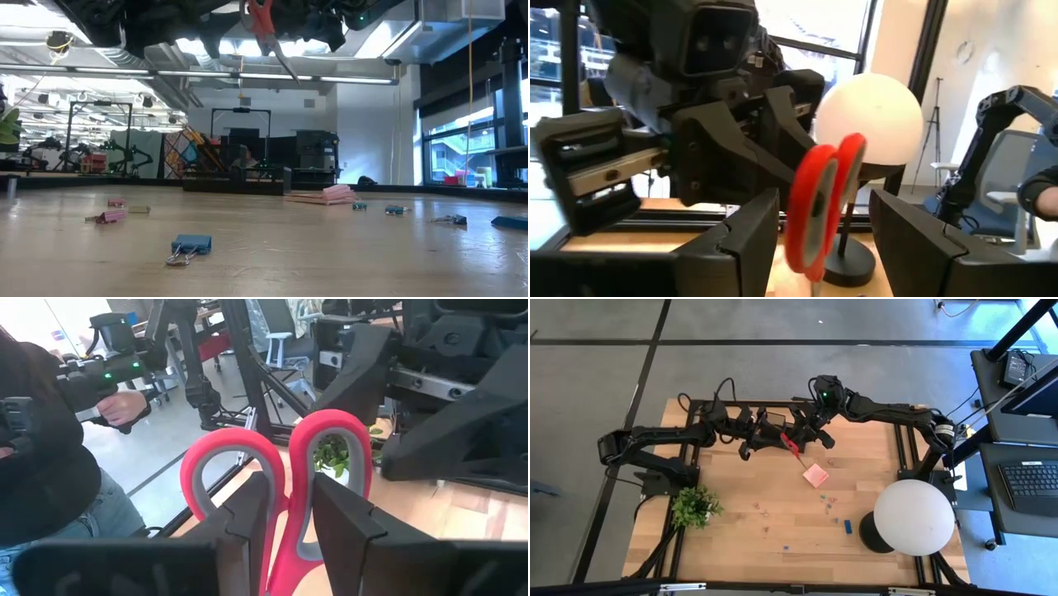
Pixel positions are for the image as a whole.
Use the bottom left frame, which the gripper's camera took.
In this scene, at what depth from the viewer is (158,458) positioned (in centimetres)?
285.6

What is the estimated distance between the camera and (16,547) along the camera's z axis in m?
0.574

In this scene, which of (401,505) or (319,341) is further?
(401,505)

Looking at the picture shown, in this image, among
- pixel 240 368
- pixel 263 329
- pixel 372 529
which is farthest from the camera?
pixel 263 329

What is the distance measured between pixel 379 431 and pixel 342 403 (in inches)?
19.08

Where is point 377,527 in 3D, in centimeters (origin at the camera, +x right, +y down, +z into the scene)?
(2.7, 1.9, 6.3)

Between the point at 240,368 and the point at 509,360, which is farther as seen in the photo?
the point at 240,368

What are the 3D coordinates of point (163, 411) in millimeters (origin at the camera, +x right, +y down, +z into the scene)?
(-1585, -577, 4255)

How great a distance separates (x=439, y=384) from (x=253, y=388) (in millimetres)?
539

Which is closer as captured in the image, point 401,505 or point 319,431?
point 319,431

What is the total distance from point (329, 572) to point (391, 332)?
129 mm

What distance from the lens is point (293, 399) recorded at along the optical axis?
603 mm

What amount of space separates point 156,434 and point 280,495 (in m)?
3.631

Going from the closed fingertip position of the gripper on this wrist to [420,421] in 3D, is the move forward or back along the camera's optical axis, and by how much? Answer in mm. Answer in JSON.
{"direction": "forward", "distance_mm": 54}

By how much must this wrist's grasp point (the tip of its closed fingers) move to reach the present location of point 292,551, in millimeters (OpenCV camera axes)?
(2, 26, 3)

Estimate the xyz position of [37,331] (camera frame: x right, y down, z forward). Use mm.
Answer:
(-2753, -1408, 3223)

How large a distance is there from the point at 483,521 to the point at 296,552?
0.430 metres

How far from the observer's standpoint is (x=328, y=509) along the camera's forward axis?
8.2cm

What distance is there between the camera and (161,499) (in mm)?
2258

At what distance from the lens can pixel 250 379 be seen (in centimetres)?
64.6

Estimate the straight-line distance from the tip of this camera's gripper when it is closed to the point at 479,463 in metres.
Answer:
0.088

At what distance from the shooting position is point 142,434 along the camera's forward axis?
11.825 ft

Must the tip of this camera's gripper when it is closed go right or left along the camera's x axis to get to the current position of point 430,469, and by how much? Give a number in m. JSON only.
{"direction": "right", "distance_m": 0.057}

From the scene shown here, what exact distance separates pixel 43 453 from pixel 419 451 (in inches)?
27.70

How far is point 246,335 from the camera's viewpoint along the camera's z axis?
59.9 centimetres

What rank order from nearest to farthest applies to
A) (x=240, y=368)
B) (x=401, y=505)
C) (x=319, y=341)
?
(x=319, y=341)
(x=401, y=505)
(x=240, y=368)

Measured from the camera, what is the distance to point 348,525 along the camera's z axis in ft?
0.221
